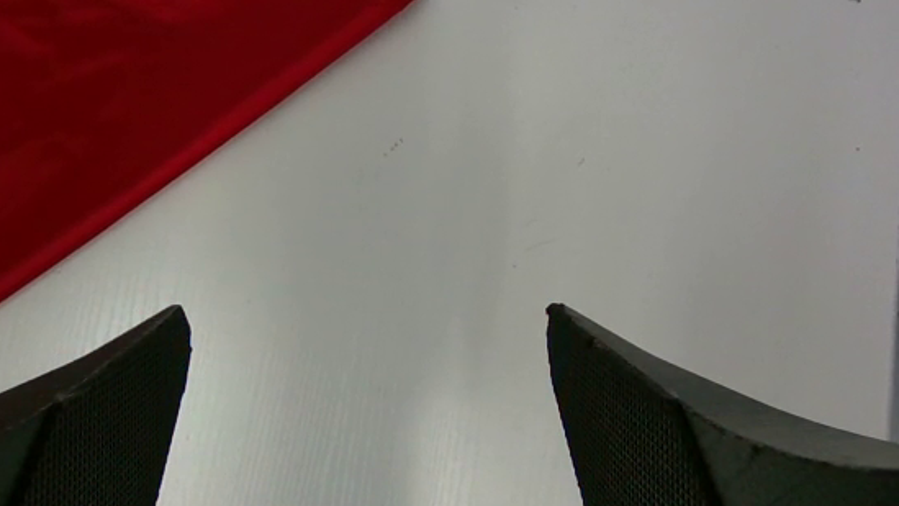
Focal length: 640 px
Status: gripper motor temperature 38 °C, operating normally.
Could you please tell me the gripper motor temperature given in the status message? The gripper motor temperature is 38 °C.
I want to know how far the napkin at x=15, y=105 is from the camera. 36.8 cm
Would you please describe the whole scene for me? The photo shows a mostly bare, pale surface with a few small dark marks on it. A piece of red fabric covers the upper left corner. Two dark, textured gripper fingers reach in from the lower left and lower right.
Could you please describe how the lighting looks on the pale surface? The lighting is uneven, with soft, brighter reflections and dimmer grey areas across the surface.
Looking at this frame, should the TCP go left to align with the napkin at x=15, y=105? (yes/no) yes
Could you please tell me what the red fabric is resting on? The red fabric is resting on a pale, whitish surface.
